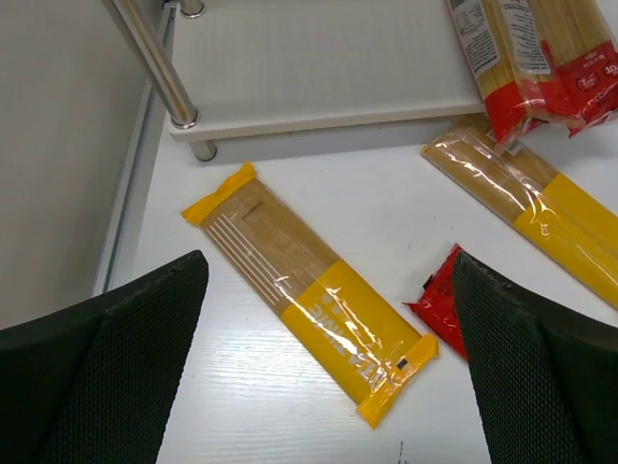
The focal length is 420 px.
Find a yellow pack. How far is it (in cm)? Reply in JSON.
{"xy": [355, 334], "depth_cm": 38.1}
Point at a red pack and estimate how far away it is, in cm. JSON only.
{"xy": [435, 308], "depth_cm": 39.4}
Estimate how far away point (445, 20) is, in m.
0.486
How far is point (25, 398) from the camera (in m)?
0.065
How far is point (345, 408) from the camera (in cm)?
37.7
